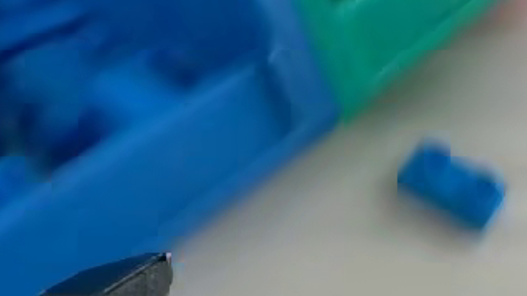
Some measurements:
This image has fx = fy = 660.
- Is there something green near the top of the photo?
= Yes, there is something green near the top.
- I'd like the distance from the camera to the blue block at x=451, y=183. Give it in centimeters. Digits only.
= 19.2
- How wide do my fingers need to spread to hold the blue block at x=451, y=183? Give it in centimeters. Digits only.
= 1.5
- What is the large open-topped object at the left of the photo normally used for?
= holding or sorting small items
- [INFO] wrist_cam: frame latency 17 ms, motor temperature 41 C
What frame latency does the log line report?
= 17 ms
- I'd like the real length of the blue block at x=451, y=183, please. Give it in centimeters. Digits only.
= 2.9
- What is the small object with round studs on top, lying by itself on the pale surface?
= a toy building brick
